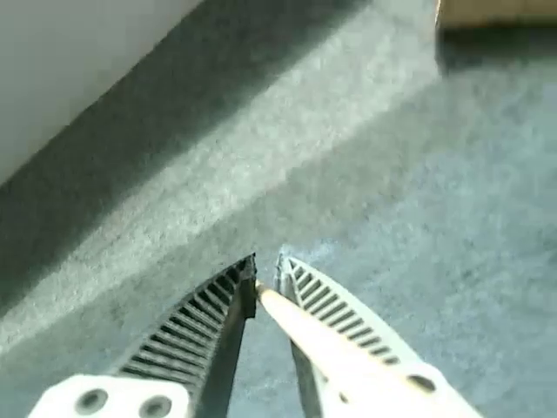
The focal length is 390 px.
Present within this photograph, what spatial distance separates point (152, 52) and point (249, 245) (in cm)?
19.1

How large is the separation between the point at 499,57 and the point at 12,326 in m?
0.459

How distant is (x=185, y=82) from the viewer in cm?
32.7

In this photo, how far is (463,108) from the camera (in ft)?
0.800

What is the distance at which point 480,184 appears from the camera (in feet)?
0.777

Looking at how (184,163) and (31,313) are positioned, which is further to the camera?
(31,313)

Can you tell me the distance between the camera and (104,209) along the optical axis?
34.8 cm

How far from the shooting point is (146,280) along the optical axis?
0.323m

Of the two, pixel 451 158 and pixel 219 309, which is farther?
pixel 451 158

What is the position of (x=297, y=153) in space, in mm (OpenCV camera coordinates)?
(13, -40, 284)

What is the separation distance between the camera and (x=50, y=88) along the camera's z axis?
32.9cm

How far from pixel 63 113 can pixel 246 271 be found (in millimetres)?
318

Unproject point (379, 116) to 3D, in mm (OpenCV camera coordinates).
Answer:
(67, -62, 264)

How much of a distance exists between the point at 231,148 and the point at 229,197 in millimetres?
38

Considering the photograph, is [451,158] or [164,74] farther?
[164,74]

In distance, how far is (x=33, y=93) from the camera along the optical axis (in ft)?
1.071

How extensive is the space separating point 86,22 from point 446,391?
0.333m

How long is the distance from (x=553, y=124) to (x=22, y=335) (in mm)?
455

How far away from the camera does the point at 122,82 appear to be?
35.3cm

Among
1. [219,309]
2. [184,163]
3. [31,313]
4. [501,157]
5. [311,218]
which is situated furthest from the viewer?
[31,313]

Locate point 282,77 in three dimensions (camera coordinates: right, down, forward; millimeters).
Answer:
(2, -98, 293)

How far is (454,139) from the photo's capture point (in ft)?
0.802

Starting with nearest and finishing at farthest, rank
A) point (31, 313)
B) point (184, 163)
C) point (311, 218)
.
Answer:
point (311, 218), point (184, 163), point (31, 313)
